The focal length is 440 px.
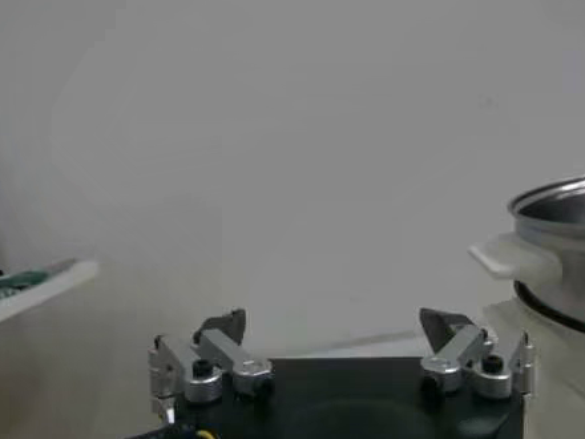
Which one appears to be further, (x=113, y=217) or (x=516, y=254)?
(x=113, y=217)

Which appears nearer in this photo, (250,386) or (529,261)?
(250,386)

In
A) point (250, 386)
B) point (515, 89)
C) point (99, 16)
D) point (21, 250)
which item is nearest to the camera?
point (250, 386)

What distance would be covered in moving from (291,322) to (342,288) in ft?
0.320

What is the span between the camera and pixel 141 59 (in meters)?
0.647

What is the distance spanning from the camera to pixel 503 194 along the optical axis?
61.5 centimetres

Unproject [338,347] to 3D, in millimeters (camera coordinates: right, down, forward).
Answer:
(71, 197, 674)

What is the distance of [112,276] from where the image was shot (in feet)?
2.323

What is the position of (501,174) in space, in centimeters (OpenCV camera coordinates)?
(30.0, -6.4, 61.1)

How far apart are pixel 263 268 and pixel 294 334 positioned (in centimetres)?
11.6

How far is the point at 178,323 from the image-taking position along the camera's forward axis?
0.709 m

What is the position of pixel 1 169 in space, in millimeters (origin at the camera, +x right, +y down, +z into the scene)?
(-456, -79, 700)

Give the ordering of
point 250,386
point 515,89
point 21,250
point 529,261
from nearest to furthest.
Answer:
point 250,386
point 529,261
point 515,89
point 21,250

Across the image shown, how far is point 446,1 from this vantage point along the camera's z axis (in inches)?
22.96

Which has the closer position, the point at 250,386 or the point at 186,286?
the point at 250,386

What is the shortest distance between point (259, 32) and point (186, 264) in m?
0.362

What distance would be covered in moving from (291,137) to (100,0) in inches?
13.50

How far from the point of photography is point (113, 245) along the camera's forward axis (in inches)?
27.54

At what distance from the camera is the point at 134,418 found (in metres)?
0.746

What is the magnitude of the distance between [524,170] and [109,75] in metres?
0.622

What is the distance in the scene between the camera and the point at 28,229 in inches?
27.99

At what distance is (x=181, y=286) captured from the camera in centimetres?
69.8

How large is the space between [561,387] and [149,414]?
640 mm
